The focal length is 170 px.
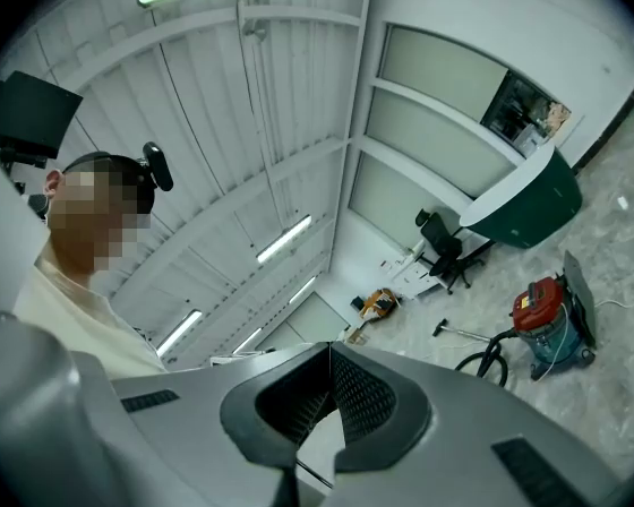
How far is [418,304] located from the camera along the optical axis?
295.9cm

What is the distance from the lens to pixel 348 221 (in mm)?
4145

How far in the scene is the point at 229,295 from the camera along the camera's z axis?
3.243 meters

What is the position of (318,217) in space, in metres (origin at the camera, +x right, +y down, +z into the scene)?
(0.036, -0.830, 3.949)

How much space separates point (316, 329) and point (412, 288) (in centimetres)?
377.8

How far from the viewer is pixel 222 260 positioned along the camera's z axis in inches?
98.76

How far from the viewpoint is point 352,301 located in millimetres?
5752

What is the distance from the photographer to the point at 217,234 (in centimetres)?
215.1

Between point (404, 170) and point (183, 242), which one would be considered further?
point (404, 170)

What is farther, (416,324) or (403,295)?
(403,295)

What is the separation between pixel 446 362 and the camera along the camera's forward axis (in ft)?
3.778

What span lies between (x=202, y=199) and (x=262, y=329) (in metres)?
4.785

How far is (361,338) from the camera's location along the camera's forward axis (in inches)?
185.18

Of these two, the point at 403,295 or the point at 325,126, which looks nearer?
the point at 325,126

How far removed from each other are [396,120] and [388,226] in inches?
81.29

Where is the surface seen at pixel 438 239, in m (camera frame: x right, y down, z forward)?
(1.807, -0.228, 2.213)

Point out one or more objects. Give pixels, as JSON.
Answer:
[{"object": "vacuum cleaner", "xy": [548, 307]}]

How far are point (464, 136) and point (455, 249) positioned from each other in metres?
1.493
